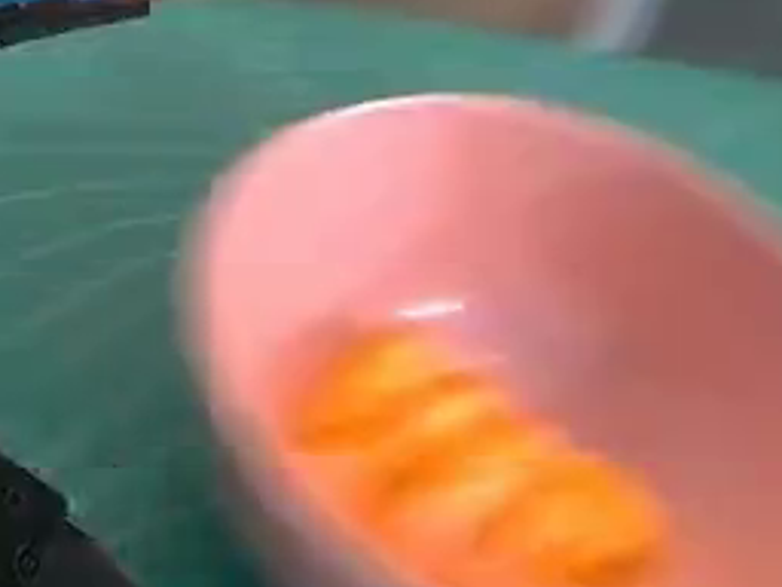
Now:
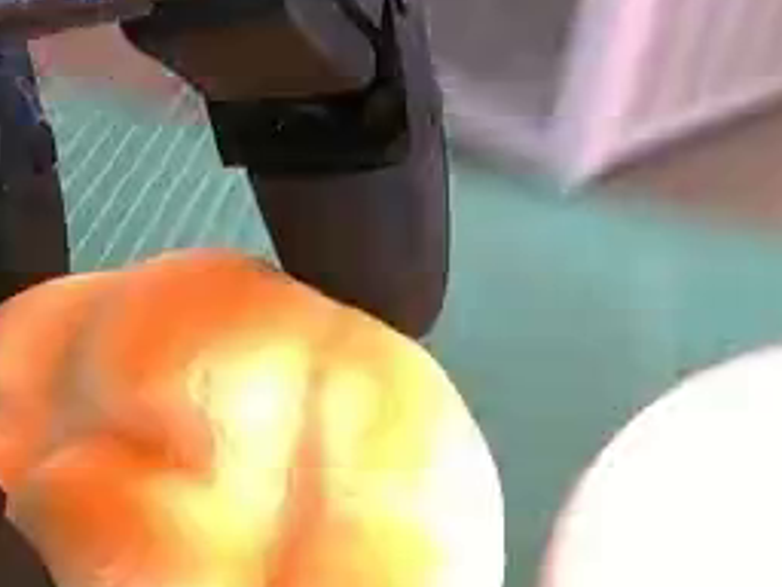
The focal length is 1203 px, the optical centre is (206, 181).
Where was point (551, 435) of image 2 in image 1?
[202, 173]
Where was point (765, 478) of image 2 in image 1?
[351, 189]
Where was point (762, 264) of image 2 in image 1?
[359, 23]
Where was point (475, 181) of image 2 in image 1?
out of view
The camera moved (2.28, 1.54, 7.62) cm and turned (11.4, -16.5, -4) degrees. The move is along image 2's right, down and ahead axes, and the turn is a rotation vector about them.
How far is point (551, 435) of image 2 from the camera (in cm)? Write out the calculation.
In image 1: (202, 173)
Lens distortion: small
With the camera's turn undone = (202, 173) rotated by (-11.4, 16.5, 4) degrees = (554, 434)
Shift in x = 554 - 551 = 3 px, too small to triangulate
Depth ~ 37.9 cm
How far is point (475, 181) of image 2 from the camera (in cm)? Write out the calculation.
In image 1: out of view, so can't triangulate
Depth ~ 49.7 cm
